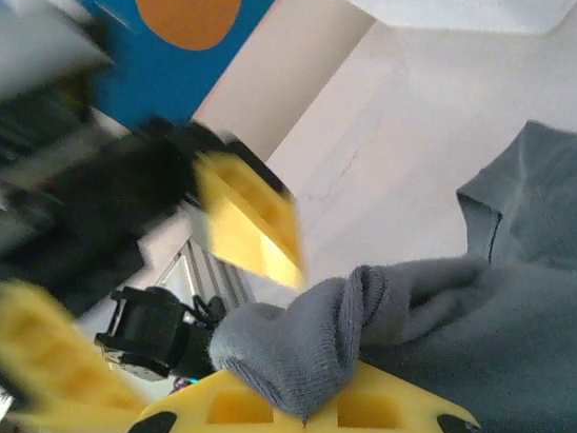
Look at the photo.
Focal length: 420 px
From the camera's viewpoint, the closer of the surface at (410, 233) and the surface at (127, 413) is the surface at (127, 413).
Straight-line distance, the surface at (374, 254) to the surface at (127, 413): 31.6 cm.
The distance between the lens and the surface at (31, 103) is 13.1 cm.
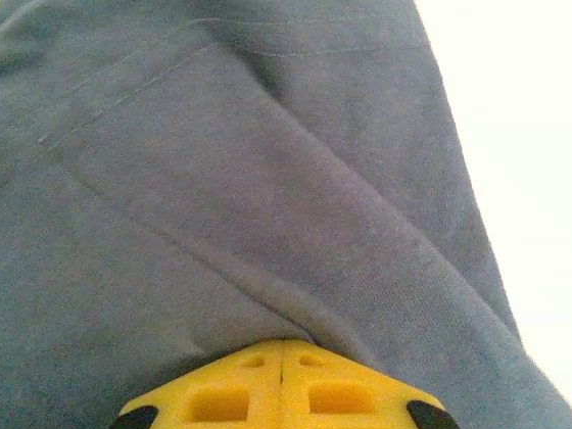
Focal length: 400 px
Straight-line distance, the surface at (191, 73) to the surface at (14, 116): 4.2 cm.
The distance between the lens and the surface at (152, 58) is 9.7 cm.
